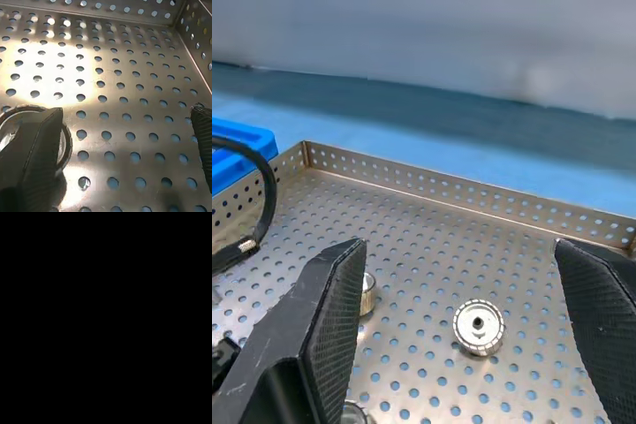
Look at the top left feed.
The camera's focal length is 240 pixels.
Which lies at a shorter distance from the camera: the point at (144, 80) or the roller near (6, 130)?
The roller near (6, 130)
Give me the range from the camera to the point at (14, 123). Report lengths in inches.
About 4.9 in
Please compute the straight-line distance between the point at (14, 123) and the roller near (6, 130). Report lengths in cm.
About 0.6 cm
